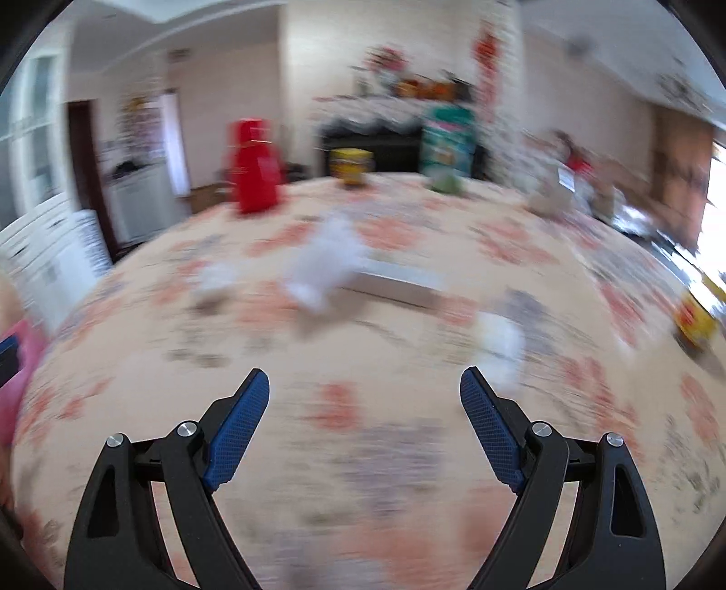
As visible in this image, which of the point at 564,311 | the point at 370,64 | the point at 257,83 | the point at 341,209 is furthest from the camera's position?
the point at 257,83

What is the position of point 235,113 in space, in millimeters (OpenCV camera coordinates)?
(-1802, -2587, 2950)

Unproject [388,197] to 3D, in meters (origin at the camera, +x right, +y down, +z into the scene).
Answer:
(0.055, -0.248, 0.647)

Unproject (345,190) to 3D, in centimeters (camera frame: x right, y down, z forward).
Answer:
(-5.3, -29.7, 72.1)

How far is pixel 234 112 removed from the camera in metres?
2.938

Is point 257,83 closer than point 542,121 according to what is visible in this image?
No

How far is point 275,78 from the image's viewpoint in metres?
2.767

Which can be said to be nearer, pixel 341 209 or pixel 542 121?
pixel 341 209

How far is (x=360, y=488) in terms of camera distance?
146mm

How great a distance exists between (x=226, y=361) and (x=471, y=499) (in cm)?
23.1

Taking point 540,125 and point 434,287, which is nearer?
point 434,287

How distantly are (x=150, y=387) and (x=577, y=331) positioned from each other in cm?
45.0

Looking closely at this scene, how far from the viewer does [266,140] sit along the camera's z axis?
1.870 feet

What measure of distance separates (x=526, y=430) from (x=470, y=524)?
4.17 inches

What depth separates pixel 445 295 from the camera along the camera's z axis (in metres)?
0.312

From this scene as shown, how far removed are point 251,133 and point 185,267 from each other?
1.185 ft

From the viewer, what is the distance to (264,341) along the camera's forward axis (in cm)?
25.9

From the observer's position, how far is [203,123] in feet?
9.562

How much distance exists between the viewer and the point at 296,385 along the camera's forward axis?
216mm

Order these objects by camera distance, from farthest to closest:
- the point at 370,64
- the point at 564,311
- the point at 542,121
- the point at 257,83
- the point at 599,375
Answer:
1. the point at 257,83
2. the point at 542,121
3. the point at 370,64
4. the point at 564,311
5. the point at 599,375

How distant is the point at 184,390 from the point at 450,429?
224mm

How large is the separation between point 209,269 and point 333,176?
2.033 metres

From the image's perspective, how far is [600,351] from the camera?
21.6 centimetres
